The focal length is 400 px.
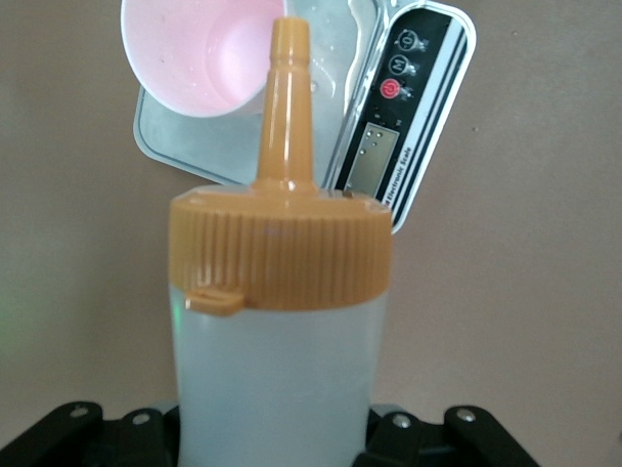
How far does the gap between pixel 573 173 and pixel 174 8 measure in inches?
9.94

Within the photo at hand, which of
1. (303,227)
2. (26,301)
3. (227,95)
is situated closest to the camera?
(303,227)

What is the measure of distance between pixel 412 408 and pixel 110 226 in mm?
297

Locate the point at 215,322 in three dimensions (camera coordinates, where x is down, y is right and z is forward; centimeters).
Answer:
(1.8, -2.0, 8.1)

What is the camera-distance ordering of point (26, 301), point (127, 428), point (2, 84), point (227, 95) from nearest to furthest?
point (127, 428)
point (227, 95)
point (2, 84)
point (26, 301)

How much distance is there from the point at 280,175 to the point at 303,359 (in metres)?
0.042

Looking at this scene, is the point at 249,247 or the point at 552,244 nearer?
the point at 249,247

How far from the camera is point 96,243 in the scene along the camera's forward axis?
352mm

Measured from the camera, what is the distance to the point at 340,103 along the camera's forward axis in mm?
243

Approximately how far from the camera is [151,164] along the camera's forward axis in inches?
12.70

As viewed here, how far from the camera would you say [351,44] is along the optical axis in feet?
0.769

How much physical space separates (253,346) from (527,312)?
258 mm

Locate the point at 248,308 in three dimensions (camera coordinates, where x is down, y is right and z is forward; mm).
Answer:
(15, -13, 79)

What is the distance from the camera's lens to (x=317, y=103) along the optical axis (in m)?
0.245

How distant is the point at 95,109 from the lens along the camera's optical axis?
324 millimetres

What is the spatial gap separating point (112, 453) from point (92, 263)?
302mm

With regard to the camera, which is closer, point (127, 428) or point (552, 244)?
point (127, 428)

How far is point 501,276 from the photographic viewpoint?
277 millimetres

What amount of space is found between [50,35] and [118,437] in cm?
34.4

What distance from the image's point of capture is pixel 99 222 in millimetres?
347

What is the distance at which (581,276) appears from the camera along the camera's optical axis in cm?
26.4

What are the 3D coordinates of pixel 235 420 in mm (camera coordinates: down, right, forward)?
(41, -17, 87)

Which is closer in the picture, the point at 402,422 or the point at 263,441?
the point at 263,441
